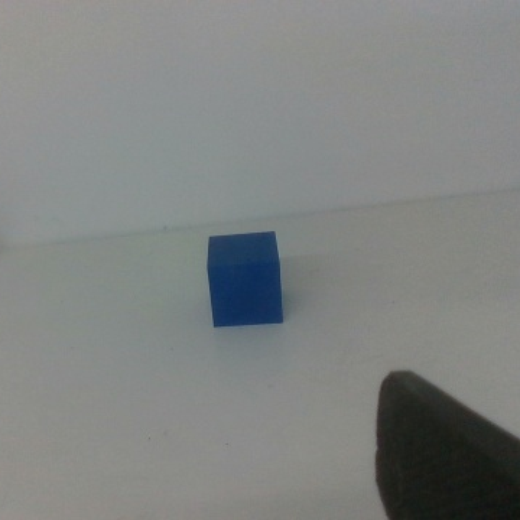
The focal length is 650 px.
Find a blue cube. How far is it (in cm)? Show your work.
Location: (244, 282)
Edge pixels: (241, 235), (247, 324)
Size in the image = √((247 − 241)² + (324 − 235)²) = 89 px
Actual size ≈ 6.6 cm
Depth = focal length × actual size / size in the image = 650 × 6.6 / 89 = 48.2 cm
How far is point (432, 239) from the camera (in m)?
0.557
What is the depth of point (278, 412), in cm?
38.9
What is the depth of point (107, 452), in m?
0.380
